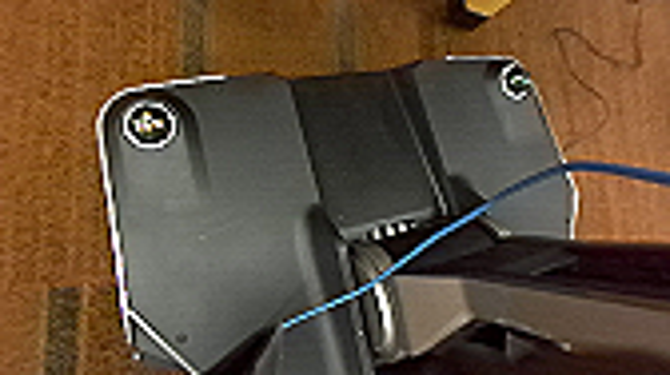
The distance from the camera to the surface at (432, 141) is 51.8 cm.
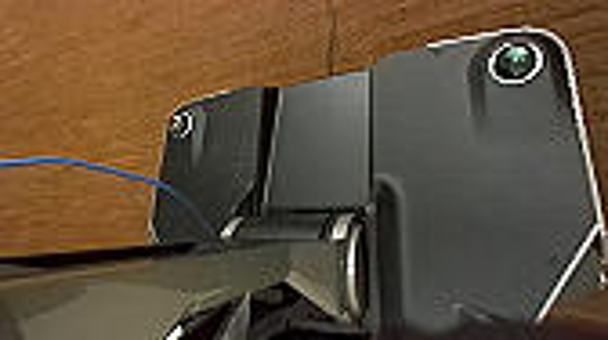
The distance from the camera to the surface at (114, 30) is 118.5 cm.
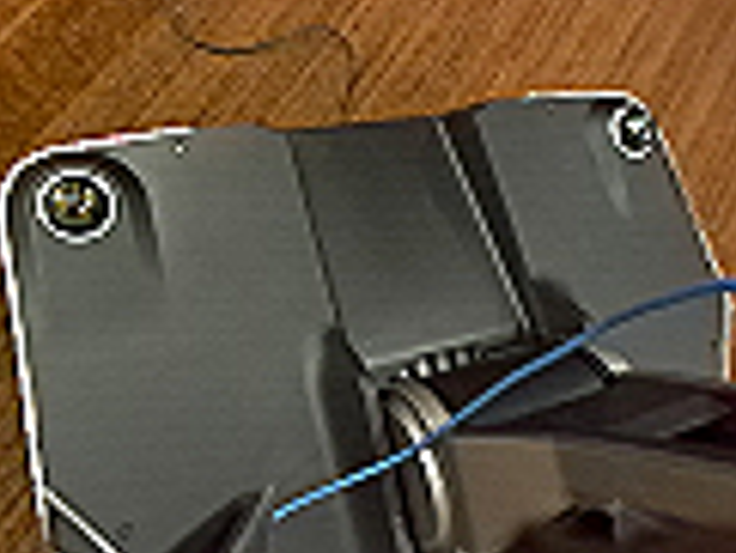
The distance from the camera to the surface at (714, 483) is 21.5 cm.
